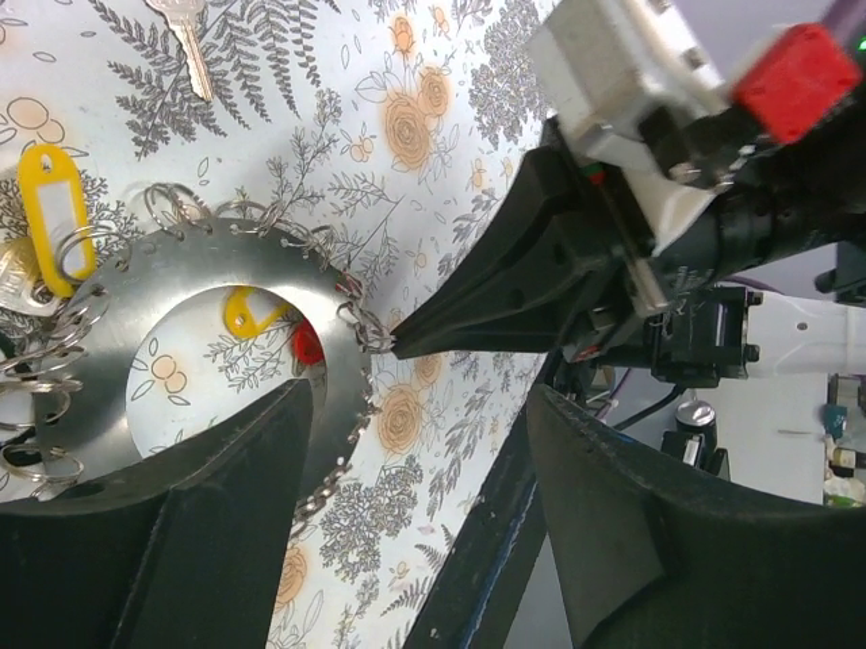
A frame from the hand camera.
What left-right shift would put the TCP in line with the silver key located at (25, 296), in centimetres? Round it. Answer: I'd say 13cm left.
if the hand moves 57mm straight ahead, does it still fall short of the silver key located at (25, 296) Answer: no
